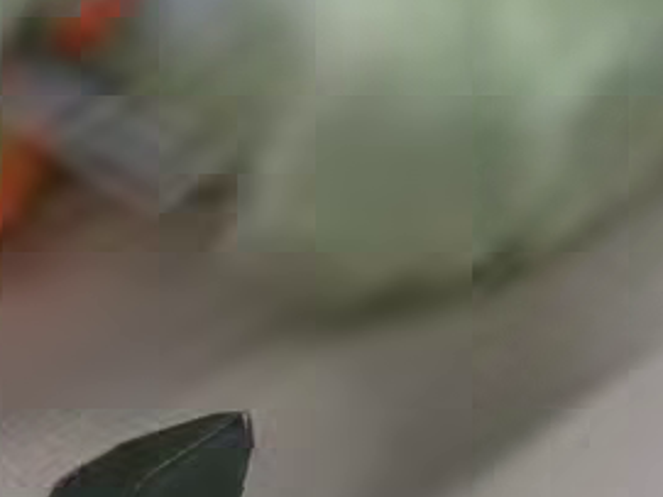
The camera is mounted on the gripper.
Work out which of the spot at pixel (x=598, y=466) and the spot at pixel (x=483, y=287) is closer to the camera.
the spot at pixel (x=598, y=466)
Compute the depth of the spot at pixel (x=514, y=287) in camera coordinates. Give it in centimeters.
~15.8cm
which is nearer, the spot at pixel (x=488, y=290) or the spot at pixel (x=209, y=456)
the spot at pixel (x=209, y=456)
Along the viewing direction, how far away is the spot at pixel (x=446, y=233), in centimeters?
~13.4cm
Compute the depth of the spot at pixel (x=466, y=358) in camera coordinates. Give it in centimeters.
~15.2cm
